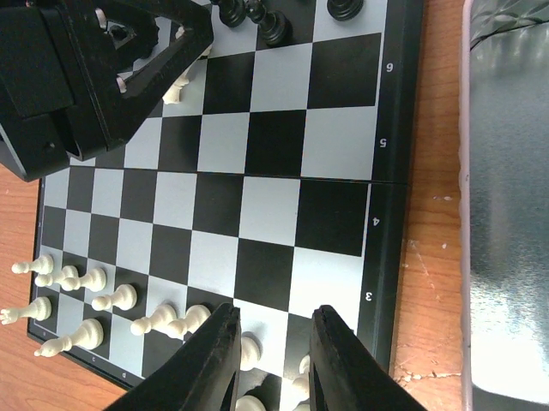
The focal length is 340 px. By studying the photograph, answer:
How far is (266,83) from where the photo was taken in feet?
0.549

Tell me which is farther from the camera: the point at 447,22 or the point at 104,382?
the point at 104,382

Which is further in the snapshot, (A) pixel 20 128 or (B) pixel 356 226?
(B) pixel 356 226

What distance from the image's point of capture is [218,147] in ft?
0.593

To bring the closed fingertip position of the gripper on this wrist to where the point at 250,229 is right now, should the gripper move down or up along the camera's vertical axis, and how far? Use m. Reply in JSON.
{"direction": "up", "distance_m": 0.020}

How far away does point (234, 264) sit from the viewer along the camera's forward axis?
17.3 centimetres

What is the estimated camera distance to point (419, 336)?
0.477 feet

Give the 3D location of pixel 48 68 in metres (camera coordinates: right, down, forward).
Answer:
(-0.070, -0.042, 0.103)

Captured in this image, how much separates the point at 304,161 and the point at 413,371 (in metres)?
0.105

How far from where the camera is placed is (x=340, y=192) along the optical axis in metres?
0.148

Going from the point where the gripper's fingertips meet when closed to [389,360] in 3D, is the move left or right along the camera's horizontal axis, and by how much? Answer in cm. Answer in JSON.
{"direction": "right", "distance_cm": 4.6}

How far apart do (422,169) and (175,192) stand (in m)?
0.132

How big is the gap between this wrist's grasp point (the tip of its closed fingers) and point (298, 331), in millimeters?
66

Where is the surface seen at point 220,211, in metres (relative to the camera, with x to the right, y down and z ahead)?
(-0.028, 0.004, 0.179)

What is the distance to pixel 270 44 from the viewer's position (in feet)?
0.542

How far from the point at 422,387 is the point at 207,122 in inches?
6.52

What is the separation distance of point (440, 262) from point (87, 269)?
0.222 m

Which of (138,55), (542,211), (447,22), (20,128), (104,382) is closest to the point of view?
(20,128)

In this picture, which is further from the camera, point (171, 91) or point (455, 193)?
point (171, 91)

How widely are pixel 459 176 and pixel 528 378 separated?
0.261 ft

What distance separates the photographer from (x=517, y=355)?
0.411 ft

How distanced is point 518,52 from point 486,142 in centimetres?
3.6

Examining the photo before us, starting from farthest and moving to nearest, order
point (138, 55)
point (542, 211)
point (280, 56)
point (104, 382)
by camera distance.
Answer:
point (104, 382)
point (138, 55)
point (280, 56)
point (542, 211)

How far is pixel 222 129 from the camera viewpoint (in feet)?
0.589

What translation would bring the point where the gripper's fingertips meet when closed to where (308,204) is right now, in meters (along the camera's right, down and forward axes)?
(0.014, -0.032, 0.059)

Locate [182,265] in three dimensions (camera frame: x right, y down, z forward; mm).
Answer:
(-52, 35, 191)

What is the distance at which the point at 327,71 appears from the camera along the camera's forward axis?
15.2cm
